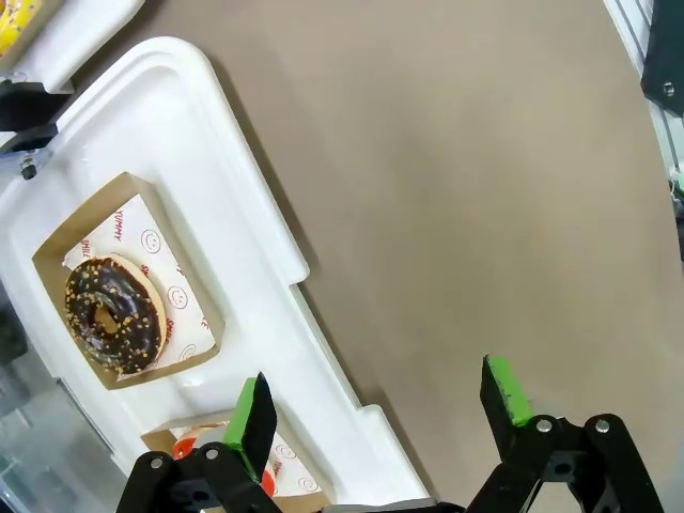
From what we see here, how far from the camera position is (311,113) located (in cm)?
20.9

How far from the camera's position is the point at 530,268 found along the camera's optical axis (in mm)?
230

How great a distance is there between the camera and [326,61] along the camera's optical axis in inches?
7.87

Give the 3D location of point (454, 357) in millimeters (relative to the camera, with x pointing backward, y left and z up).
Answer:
(-250, -81, -63)

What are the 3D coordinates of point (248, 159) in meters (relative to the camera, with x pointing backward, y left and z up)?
(-0.200, 0.046, 0.056)

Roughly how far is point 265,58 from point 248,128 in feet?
0.142

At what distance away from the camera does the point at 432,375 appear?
0.834ft

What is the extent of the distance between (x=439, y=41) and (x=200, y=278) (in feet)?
0.662

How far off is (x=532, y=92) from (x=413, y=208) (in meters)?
0.106

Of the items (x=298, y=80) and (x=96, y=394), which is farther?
(x=96, y=394)

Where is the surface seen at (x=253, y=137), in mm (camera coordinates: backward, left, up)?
(-213, 47, 74)

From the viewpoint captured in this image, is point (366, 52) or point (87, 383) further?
point (87, 383)

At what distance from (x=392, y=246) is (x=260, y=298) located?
3.34 inches

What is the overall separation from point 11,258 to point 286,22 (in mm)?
270

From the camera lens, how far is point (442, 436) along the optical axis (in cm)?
27.0

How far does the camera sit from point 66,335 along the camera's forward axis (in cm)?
25.0

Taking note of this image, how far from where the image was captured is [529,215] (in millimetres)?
220

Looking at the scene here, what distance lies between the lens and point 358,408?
24.8cm

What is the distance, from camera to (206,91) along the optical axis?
0.617 ft

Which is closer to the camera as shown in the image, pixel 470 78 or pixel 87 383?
pixel 470 78

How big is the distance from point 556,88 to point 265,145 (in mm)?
183
